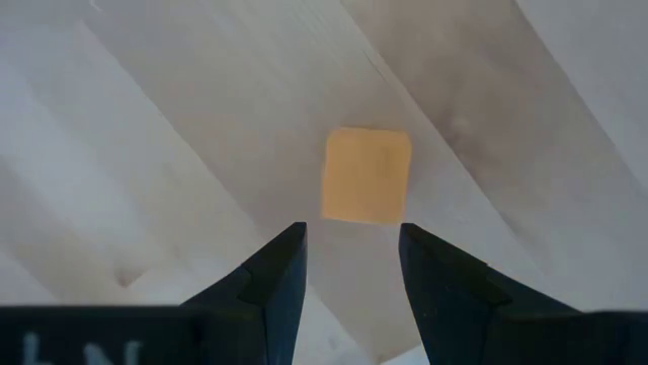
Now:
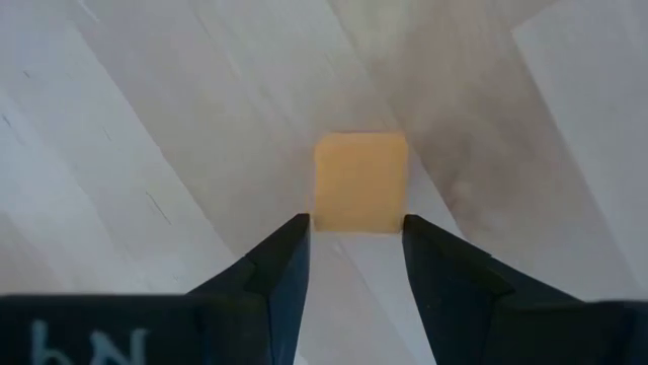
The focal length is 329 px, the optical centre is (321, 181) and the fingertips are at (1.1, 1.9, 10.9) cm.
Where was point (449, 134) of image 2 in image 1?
[442, 72]
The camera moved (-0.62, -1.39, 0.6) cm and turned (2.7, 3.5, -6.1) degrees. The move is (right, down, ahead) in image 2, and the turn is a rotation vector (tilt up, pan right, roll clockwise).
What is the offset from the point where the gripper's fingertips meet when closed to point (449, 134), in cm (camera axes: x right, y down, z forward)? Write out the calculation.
In image 1: (442, 72)
Lens distortion: small
Corrected for the turn = (442, 72) rotated by (-2.7, -3.5, 6.1) degrees = (428, 103)
Parallax in y = 103 - 134 = -31 px
Pixels from centre = 103 - 181 = -78 px
Depth = (focal length * move down - pixels from centre * move ahead) / parallax = (329 * (-1.39) - (-78) * 0.6) / (-31) = (-457.31 - (-46.8)) / (-31) = -410.51 / (-31) = 13.2 cm
Right of the camera = (x - centre x) * depth / focal length = (449 - 321) * 13.2 / 329 = 5.1 cm
Down from the camera = (y - centre y) * depth / focal length = (134 - 181) * 13.2 / 329 = -1.9 cm
Offset = (right, down, depth) - fingertips = (5.1, -1.9, 13.2) - (1.1, 1.9, 10.9) = (4.0, -3.8, 2.3) cm
Would the fingertips close on that exact spot? no
